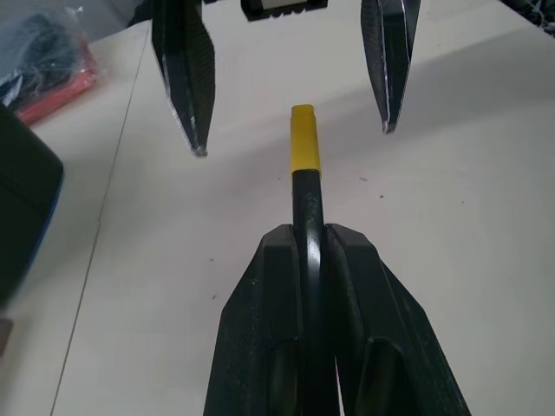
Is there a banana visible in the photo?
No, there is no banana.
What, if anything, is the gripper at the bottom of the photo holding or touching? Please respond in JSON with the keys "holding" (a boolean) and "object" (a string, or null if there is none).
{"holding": true, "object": "slender black stick-like object with a yellow tip"}
Could you estimate how far the spot at [123, 120] is from the camera? Roughly is fine.
38 cm
Distance of the spot at [165, 64] from the lens? Roughly is fine.
11 cm
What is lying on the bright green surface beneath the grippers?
The surface is whitish, not green.
